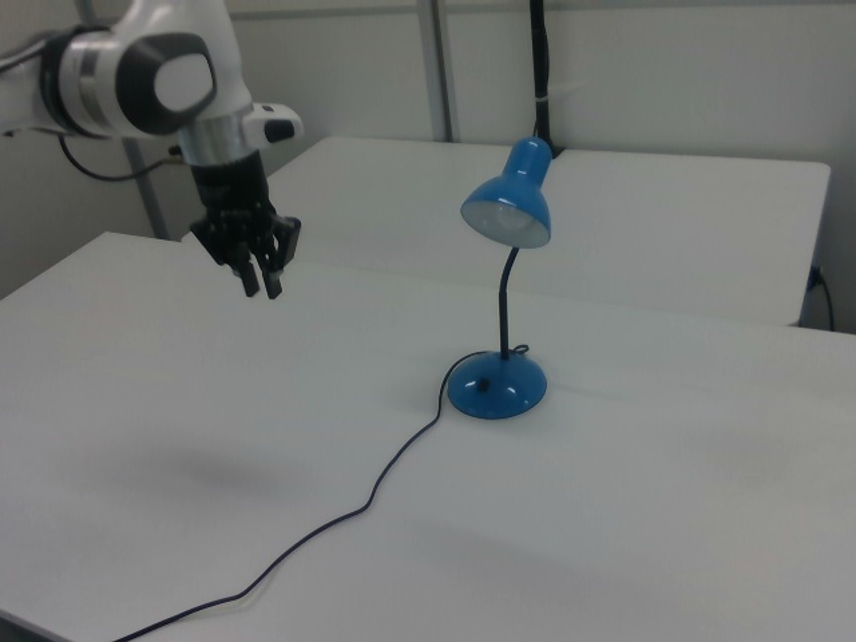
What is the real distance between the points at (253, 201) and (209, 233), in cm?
9.5
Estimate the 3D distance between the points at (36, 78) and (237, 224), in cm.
24.7
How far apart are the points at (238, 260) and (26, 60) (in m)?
0.297
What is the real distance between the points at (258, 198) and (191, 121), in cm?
10.9
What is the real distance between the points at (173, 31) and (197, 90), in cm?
5.6
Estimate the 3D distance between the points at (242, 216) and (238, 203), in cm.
3.3
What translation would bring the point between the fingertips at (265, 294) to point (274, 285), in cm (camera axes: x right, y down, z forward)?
1.6, -1.0, -2.3
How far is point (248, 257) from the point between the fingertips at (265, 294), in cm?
4.9
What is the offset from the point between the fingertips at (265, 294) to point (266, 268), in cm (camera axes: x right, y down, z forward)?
1.0, -2.9, -4.2
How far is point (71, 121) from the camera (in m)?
0.757
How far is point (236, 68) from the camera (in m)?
0.818
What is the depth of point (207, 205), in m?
0.877
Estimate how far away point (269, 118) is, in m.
0.847
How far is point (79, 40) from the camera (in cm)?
73.8
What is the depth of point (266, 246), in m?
0.926
